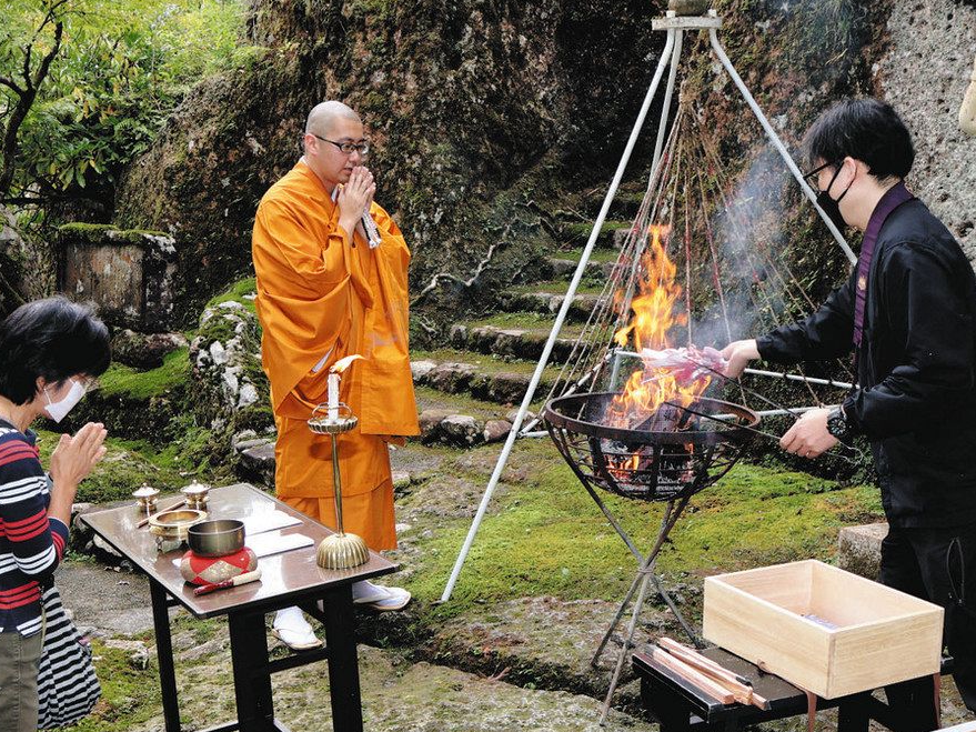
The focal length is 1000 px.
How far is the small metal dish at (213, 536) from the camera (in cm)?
322.5
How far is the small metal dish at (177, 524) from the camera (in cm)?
352.7
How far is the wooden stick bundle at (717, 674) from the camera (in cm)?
240.8
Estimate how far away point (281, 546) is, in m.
3.535
